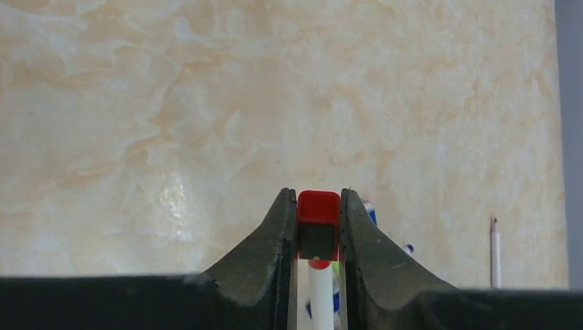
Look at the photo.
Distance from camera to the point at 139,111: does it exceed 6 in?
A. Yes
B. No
A.
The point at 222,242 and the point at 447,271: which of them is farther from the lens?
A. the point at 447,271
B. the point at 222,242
A.
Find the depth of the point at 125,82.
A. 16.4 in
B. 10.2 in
B.
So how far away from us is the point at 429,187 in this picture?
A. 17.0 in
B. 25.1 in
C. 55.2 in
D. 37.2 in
A.
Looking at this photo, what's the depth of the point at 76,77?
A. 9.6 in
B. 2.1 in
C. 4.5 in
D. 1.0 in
A.
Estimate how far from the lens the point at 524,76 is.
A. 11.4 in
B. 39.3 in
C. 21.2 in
C.
